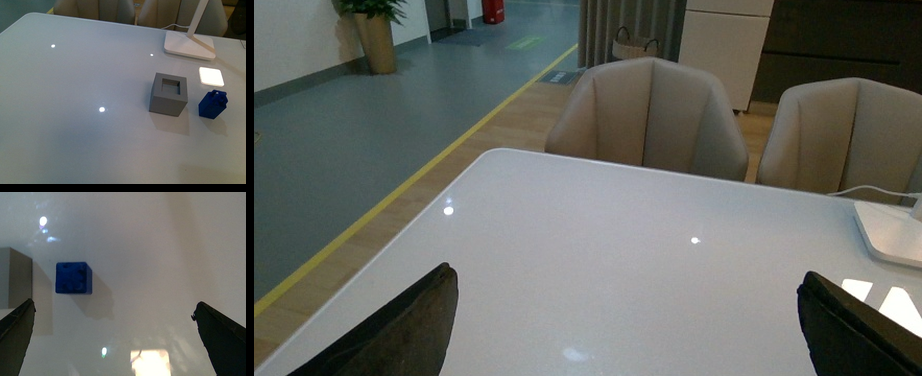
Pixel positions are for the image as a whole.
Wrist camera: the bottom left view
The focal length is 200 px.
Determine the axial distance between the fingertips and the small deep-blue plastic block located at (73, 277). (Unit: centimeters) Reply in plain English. The forward distance from the fingertips along the tool axis to the small deep-blue plastic block located at (73, 277) is 15.5 cm.
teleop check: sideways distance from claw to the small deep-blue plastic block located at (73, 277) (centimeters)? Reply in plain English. The lateral move that lines the hand up with the small deep-blue plastic block located at (73, 277) is 4.5 cm left.
